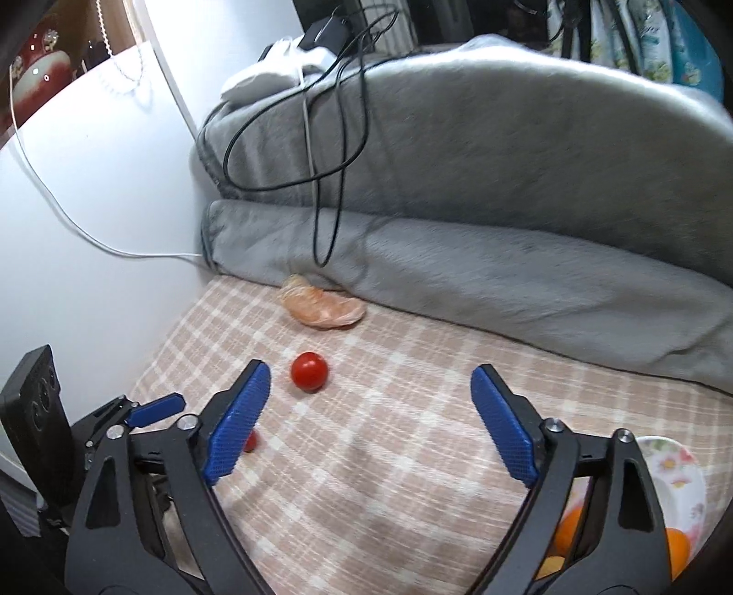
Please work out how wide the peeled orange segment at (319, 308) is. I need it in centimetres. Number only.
3.6
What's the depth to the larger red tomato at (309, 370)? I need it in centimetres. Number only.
21.6
